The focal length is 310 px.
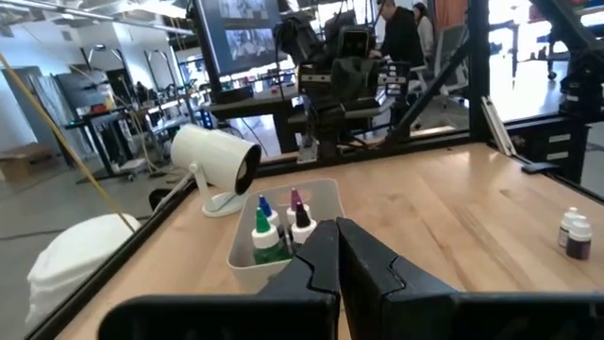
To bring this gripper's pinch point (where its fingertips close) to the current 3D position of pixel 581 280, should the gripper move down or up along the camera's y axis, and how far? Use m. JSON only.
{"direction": "down", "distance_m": 0.090}

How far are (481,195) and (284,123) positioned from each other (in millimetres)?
824

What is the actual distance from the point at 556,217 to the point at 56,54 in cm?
598.5

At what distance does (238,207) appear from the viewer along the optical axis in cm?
62.6

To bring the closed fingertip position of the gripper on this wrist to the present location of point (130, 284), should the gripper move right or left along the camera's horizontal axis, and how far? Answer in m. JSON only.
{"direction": "left", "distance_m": 0.271}

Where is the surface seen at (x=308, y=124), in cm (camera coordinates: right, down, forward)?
(0.9, -12.4, 76.8)

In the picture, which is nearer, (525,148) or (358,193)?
(358,193)

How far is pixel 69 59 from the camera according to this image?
4.523m

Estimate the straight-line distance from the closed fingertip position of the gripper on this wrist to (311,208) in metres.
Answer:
0.387

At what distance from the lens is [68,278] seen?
991 millimetres

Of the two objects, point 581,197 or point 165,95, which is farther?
point 165,95

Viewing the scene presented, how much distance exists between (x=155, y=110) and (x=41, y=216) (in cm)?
186.7

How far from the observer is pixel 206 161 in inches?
22.77

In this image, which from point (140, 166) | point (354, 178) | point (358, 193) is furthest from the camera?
point (140, 166)

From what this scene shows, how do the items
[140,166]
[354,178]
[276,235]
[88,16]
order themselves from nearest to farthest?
[276,235] → [354,178] → [140,166] → [88,16]

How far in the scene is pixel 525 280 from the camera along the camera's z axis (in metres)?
0.324

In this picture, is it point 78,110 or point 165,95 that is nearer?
point 78,110

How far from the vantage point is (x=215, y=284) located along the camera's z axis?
0.420 metres

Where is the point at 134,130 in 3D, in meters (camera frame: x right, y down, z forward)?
(-2.388, -0.601, 4.270)

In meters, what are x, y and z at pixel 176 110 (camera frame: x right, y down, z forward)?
(-1.941, -0.967, 4.639)

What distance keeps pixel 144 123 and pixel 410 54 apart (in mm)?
3540

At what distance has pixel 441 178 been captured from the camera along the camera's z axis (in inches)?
23.27

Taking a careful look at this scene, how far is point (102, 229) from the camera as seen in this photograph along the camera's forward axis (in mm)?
1208

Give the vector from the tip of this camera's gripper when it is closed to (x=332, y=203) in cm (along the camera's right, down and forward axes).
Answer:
(3.4, 2.8, 37.2)

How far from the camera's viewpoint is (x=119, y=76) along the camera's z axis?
163.86 inches

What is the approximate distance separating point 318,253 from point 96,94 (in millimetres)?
5055

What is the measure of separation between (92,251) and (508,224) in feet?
4.039
